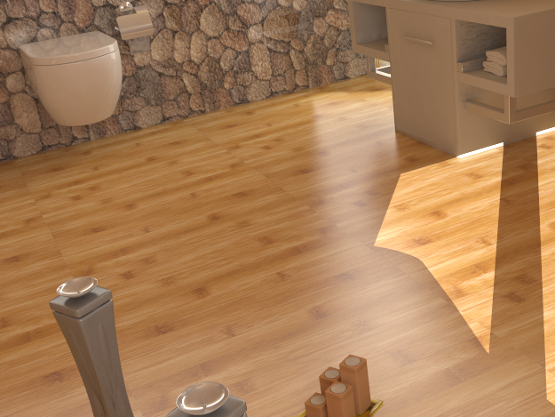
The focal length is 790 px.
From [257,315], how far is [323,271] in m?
0.28

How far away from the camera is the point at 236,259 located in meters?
2.48

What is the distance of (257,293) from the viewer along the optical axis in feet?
7.40

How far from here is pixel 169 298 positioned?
230 centimetres

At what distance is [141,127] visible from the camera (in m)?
3.99

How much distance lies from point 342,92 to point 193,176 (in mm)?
1247

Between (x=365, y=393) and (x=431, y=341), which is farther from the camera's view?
(x=431, y=341)

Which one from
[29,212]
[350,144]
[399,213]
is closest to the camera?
[399,213]

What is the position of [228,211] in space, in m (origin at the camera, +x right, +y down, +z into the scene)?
(-0.17, 0.01, 2.86)

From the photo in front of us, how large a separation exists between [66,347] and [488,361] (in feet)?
3.63

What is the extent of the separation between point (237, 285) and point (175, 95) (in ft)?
6.27

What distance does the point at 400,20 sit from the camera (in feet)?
10.4

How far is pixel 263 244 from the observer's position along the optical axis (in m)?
2.56

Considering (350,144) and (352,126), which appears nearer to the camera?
(350,144)

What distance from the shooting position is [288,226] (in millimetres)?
2661

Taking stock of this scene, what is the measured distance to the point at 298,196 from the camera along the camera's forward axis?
2894mm

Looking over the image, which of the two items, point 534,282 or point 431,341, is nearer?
point 431,341

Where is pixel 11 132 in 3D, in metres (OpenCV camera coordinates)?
(-1.23, -0.35, 3.75)

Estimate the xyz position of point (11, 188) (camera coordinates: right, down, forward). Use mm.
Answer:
(-1129, -85, 3429)

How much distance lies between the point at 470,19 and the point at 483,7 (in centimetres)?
7

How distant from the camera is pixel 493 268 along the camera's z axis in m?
2.19

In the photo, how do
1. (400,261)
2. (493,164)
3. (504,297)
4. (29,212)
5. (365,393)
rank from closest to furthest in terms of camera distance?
1. (365,393)
2. (504,297)
3. (400,261)
4. (493,164)
5. (29,212)

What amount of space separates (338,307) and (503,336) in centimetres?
45
